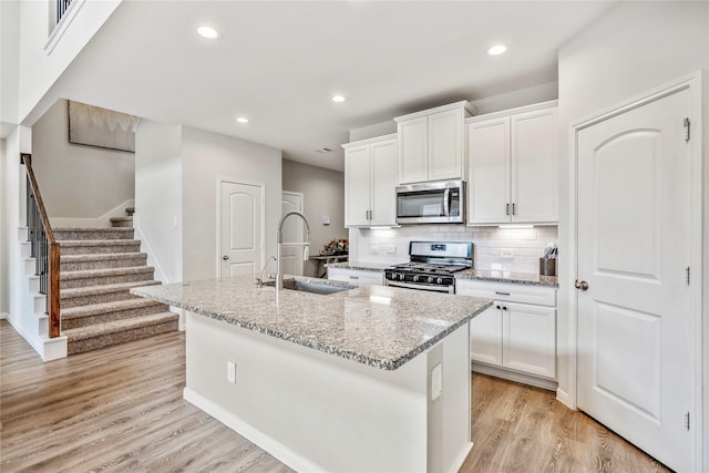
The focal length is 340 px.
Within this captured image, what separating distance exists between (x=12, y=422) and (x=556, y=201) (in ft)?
14.0

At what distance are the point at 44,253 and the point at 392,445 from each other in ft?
13.5

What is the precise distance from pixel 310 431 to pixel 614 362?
189cm

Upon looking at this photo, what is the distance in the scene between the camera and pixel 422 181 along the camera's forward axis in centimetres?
355

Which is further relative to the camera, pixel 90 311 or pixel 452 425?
pixel 90 311

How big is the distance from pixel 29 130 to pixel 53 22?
4.88 feet

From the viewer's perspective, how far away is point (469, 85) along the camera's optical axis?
3.16m

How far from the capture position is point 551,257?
295 centimetres

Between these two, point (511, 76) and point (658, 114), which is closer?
point (658, 114)

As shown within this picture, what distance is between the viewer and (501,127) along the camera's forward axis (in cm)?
312

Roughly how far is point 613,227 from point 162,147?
5.06m

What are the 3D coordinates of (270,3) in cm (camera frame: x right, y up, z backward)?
(-50, 138, -203)

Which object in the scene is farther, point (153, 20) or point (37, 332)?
point (37, 332)

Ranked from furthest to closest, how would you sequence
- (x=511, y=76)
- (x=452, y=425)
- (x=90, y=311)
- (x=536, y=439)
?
(x=90, y=311) → (x=511, y=76) → (x=536, y=439) → (x=452, y=425)

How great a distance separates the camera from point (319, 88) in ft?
10.5

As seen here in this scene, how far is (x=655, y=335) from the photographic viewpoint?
1863mm

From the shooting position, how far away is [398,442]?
4.70 feet

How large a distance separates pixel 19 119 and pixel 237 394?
432cm

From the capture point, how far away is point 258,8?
6.77 ft

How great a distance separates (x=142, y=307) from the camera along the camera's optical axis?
4176 mm

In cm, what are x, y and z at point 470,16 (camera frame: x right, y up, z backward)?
(72, 138, -213)

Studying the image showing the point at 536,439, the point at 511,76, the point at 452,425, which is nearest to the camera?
the point at 452,425

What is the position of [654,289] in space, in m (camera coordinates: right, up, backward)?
(1.64, -0.29, -1.87)
